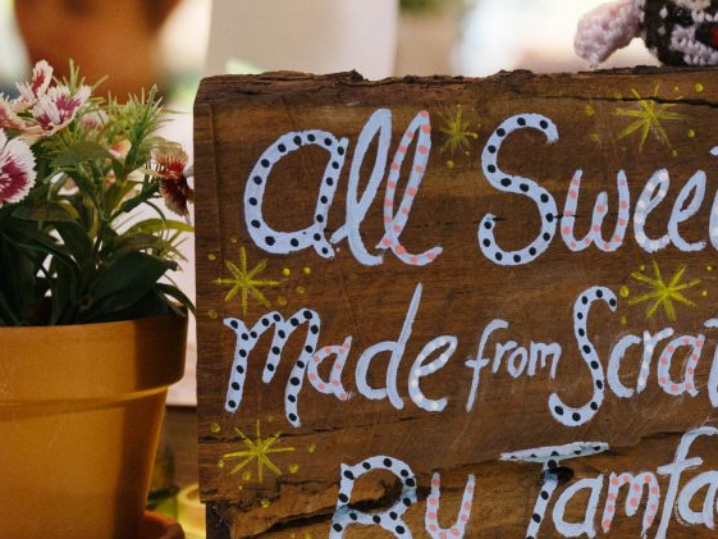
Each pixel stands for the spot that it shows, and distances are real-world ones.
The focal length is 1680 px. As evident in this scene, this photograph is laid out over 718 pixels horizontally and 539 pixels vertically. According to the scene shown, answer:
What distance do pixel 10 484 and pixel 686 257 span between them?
40cm

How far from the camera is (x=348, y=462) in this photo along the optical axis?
0.95 metres

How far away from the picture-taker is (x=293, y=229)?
0.95 m

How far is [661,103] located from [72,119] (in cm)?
33

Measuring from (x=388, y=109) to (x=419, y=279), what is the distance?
97mm

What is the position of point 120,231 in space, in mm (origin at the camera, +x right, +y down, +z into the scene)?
(-143, -23, 1038)

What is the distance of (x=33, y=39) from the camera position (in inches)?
117

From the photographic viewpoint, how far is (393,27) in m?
1.46

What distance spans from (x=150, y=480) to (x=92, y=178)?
0.21 m

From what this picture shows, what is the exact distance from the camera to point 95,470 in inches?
38.4

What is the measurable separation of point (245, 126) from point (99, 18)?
211 cm

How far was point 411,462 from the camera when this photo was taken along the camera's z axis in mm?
944

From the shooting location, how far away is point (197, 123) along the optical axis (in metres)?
0.95

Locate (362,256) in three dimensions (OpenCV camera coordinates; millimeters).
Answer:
(3, -7, 951)

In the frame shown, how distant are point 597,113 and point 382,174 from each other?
0.41ft

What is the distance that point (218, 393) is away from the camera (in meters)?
0.95

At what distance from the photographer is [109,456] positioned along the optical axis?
0.98m

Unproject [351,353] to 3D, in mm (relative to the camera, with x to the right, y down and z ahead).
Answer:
(-4, 48, 946)
